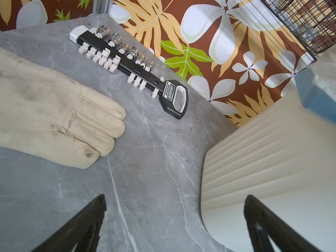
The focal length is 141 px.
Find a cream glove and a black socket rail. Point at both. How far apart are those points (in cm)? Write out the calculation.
Cream glove: at (38, 104), depth ≈ 20.9 cm
Black socket rail: at (130, 65), depth ≈ 36.3 cm
Difference across the image ≈ 14.3 cm
Depth difference = 36.3 - 20.9 = 15.4 cm
Distance = sqrt(difference across the image^2 + depth difference^2) = sqrt(14.3^2 + 15.4^2) = 21.0 cm
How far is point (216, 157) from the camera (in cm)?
31.0
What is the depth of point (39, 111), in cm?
20.5
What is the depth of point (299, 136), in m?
0.174
